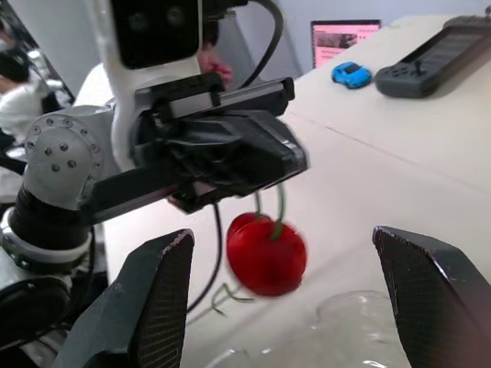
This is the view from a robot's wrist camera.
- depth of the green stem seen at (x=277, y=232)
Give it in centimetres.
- 14.8 cm
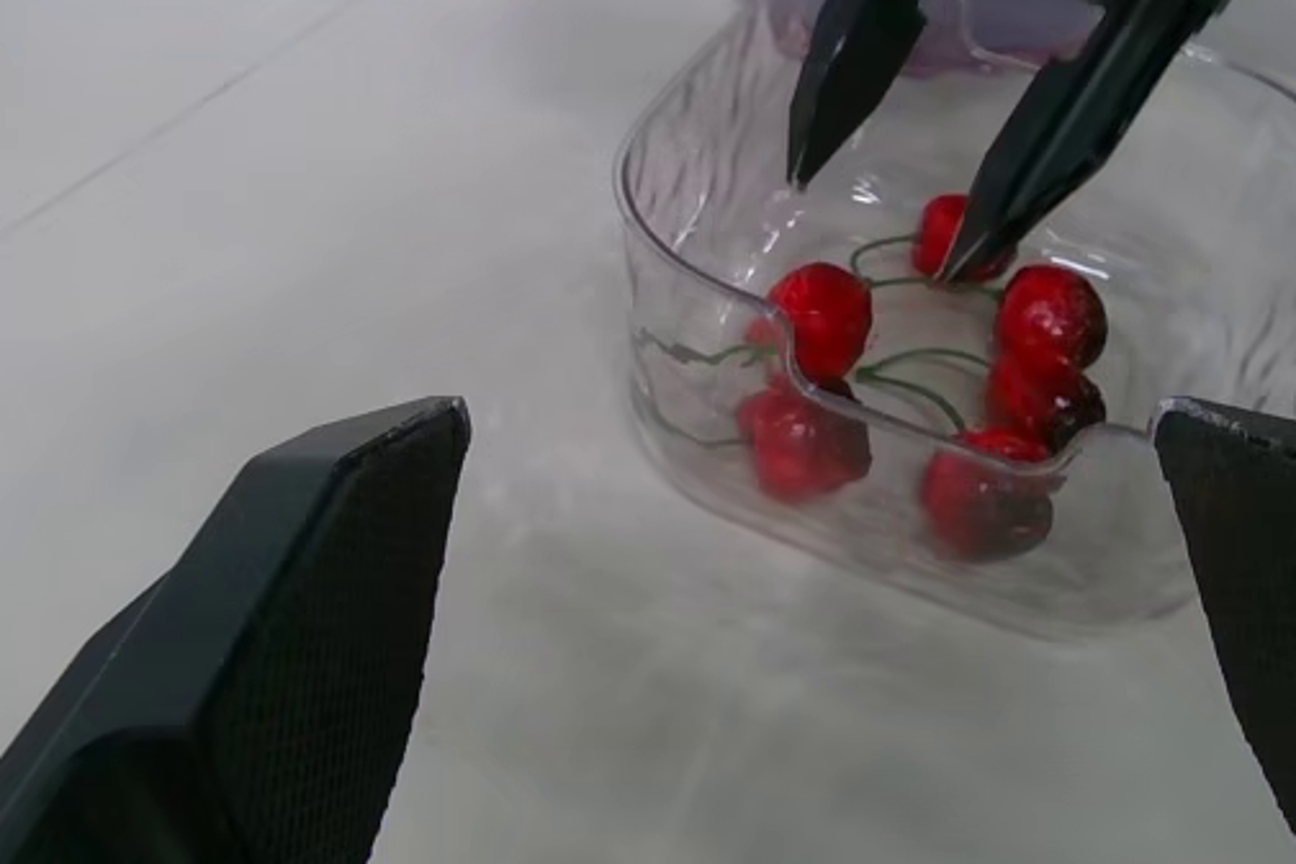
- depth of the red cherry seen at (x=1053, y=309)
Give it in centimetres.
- 27.2 cm
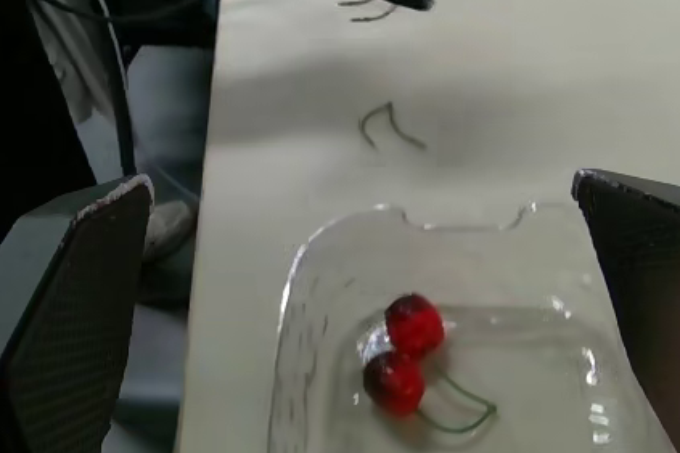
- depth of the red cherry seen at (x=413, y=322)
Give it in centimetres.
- 31.7 cm
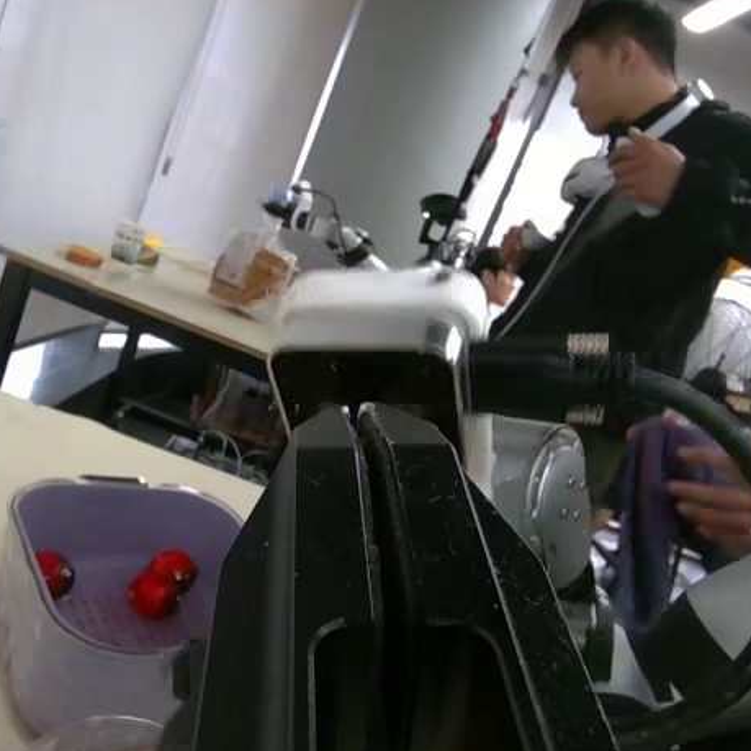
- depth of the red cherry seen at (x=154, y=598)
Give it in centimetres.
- 39.6 cm
